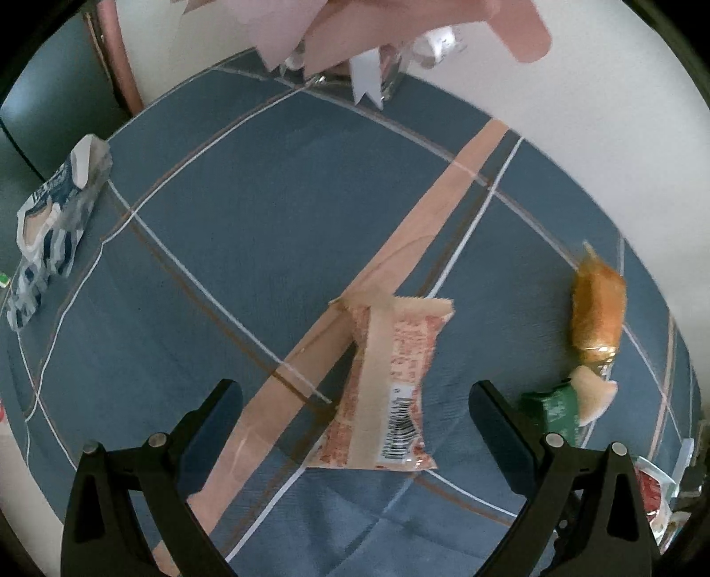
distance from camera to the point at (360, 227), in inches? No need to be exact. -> The point at (360, 227) sits about 7 in away.
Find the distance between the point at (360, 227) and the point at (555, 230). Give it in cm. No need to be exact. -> About 20 cm.
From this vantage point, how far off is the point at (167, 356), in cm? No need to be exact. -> About 15 cm from the camera.
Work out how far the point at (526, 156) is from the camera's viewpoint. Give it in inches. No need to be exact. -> Depth: 10 in.
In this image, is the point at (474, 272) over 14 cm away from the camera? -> Yes
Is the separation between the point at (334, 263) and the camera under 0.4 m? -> Yes
